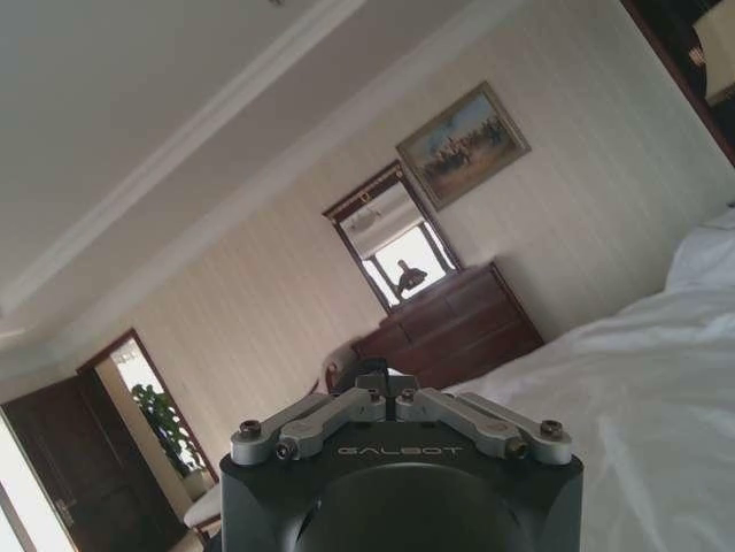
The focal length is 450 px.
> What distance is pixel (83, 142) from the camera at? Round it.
2.4 m.
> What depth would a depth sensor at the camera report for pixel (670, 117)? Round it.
2.9 m.
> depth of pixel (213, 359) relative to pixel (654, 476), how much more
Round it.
3.5 m.
